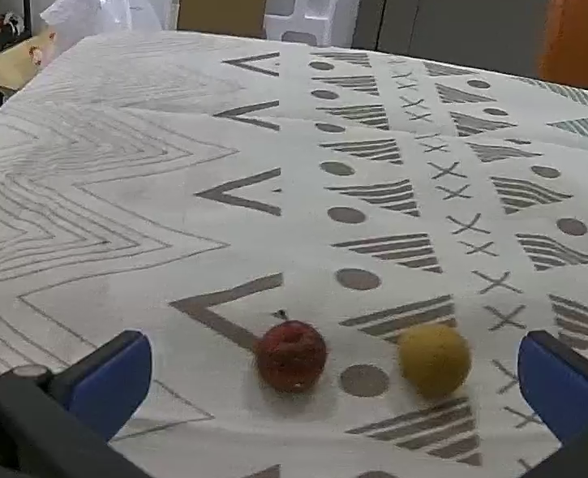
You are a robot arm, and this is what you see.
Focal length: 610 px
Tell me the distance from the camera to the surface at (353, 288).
24.8 centimetres.

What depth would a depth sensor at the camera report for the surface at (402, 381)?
22.1 centimetres.

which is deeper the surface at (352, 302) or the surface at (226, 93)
The surface at (226, 93).

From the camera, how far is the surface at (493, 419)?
21.0 centimetres.

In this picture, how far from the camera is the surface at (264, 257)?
25.9 centimetres.

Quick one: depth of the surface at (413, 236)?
28.4 centimetres.

